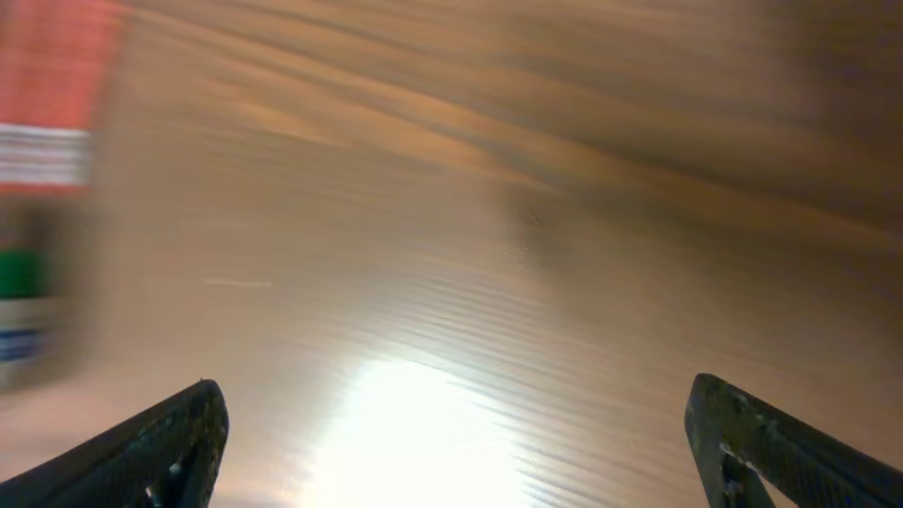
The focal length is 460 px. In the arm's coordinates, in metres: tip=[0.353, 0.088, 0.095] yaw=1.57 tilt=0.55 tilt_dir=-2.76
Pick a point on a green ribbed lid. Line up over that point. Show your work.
Green ribbed lid: pixel (26, 267)
Spot straight below the gripper: (502, 351)
Offset right in the image ≈ -0.277 m
Offset up in the image ≈ 0.037 m
Image right, in the arm's axes = (cos(yaw), sin(yaw)) = (cos(1.57), sin(1.57)) = (0.001, 1.000)
Image up, in the arm's axes = (-sin(yaw), cos(yaw)) = (-1.000, 0.001)
Move = offset right × image right + offset up × image up = -0.277 × (0.001, 1.000) + 0.037 × (-1.000, 0.001) = (-0.037, -0.277) m
Target = tip + move = (0.353, 0.088) + (-0.037, -0.277) = (0.316, -0.189) m
Length of the move = √((-0.037)² + (-0.277)²) = 0.279 m
Lined up before moving (within 0.02 m)? 0.279 ≥ 0.02, so no
